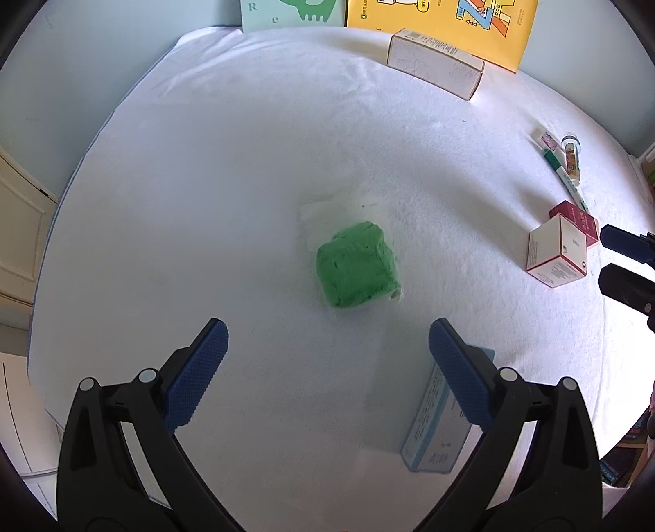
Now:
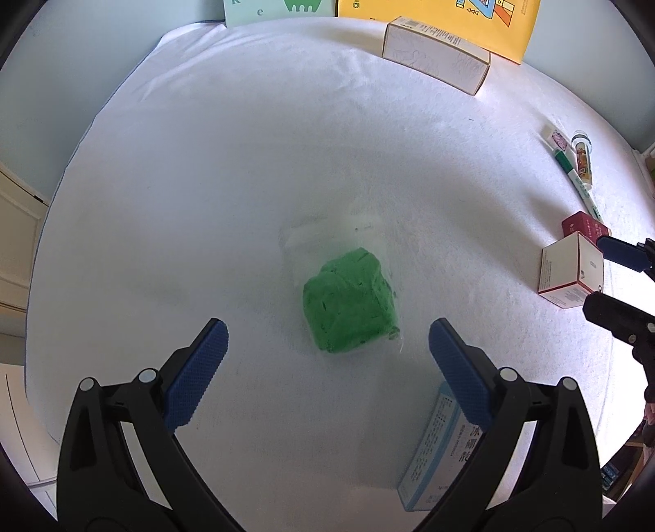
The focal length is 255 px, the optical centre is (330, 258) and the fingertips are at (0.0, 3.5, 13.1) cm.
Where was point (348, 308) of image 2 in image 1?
[356, 267]
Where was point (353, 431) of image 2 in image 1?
[359, 386]
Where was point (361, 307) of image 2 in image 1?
[367, 266]
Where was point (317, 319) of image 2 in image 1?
[329, 277]
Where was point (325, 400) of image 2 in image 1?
[333, 354]
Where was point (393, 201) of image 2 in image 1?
[395, 186]
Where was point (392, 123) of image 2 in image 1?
[395, 122]
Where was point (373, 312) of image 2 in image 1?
[377, 271]
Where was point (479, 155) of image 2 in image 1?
[470, 151]
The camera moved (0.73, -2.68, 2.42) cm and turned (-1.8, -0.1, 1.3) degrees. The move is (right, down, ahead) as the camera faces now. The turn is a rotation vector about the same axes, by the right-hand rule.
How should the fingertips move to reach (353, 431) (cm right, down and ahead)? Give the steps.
Same point in image 1: (359, 386)
Lens distortion: too large to triangulate
Depth by eye ≈ 12.9 cm
Right of the camera ≈ 1.4 cm
Down from the camera ≈ 10.6 cm
From the fingertips = (right, down, depth) - fingertips = (1.4, 10.6, 12.9) - (0.0, 3.5, 13.1) = (1.4, 7.1, -0.2) cm
If I closed now, would that point be between the fingertips? no
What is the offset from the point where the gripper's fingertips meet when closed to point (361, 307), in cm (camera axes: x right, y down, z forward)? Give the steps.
Same point in image 1: (367, 266)
Lens distortion: small
Corrected for the turn = (367, 266) rotated by (1.8, 0.1, -1.3) degrees = (368, 257)
Disparity in y = 257 - 307 = -50 px
Pixels from centre = 257 - 258 = -1 px
Depth = (focal length * move down - pixels from centre * move ahead) / disparity = (255 * (-2.68) - (-1) * 2.42) / (-50) = (-683.4 - (-2.42)) / (-50) = -680.98 / (-50) = 13.6 cm
Right of the camera = (x - centre x) * depth / focal length = (361 - 330) * 13.6 / 255 = 1.7 cm
Down from the camera = (y - centre y) * depth / focal length = (307 - 258) * 13.6 / 255 = 2.6 cm
From the fingertips = (right, down, depth) - fingertips = (1.7, 2.6, 13.6) - (0.0, 3.5, 13.1) = (1.7, -0.9, 0.5) cm
If I closed now, would that point be between the fingertips? maybe
